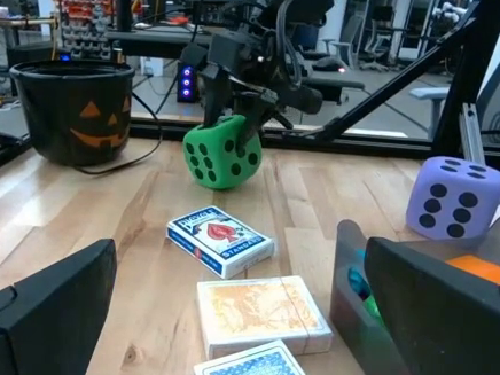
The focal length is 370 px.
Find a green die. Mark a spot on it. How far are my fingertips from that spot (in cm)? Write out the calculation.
Where the fingertips would meet: at (244, 252), depth ≈ 11.0 cm
Green die: at (223, 166), depth ≈ 48.5 cm
Ahead = object depth − fingertip depth = 48.5 − 11.0 = 37.5 cm
Right of the fingertips ≈ 0.7 cm
Down from the fingertips ≈ -4.6 cm
Straight-line distance = √(ahead² + right² + down²) = √(37.5² + 0.7² + (-4.6)²) = 37.8 cm
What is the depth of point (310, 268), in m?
0.372
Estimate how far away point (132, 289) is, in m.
0.329
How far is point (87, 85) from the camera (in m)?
0.501
